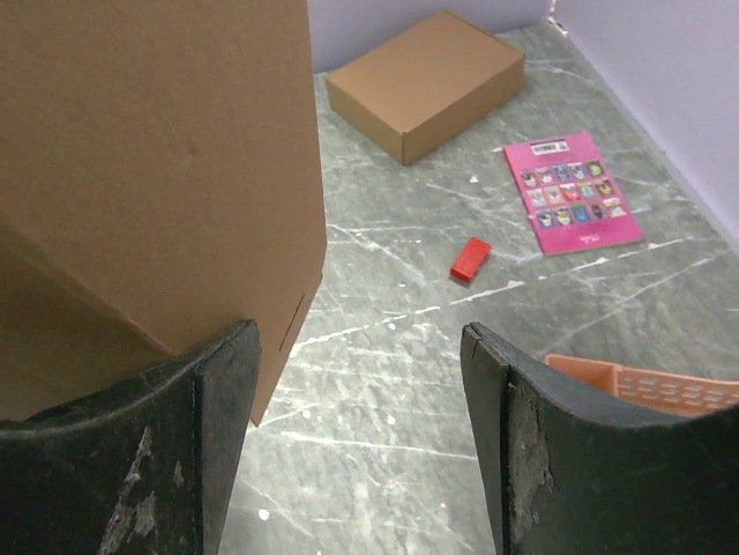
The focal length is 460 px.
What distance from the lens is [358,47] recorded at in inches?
32.27

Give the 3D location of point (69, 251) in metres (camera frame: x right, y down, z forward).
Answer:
(-0.053, -0.004, 0.077)

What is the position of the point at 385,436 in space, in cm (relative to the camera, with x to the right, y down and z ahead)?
(0.7, 17.5, 48.9)

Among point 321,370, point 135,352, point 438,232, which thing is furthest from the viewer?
point 438,232

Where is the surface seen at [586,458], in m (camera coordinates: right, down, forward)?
(0.030, 0.027, 0.065)

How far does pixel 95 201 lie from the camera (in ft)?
0.262

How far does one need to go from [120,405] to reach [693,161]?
75.9 cm

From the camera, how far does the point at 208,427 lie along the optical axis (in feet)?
0.332

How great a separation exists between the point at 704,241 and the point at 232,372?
26.03 inches

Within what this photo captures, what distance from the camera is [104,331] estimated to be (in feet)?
0.312

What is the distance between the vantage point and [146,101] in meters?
0.089

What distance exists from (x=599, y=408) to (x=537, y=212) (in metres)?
0.589

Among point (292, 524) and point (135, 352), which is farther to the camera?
point (292, 524)

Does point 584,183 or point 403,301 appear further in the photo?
point 584,183

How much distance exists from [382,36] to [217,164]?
2.646 ft

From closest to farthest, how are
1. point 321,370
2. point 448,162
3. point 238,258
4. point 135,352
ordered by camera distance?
point 135,352
point 238,258
point 321,370
point 448,162

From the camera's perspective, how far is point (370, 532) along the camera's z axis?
1.453 ft

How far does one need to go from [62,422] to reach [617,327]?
575mm

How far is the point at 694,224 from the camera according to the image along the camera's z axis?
0.600m

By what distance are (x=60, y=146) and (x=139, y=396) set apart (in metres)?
0.043

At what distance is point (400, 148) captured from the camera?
661mm

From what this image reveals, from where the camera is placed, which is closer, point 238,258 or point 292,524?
point 238,258

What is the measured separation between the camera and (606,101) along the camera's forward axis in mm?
729
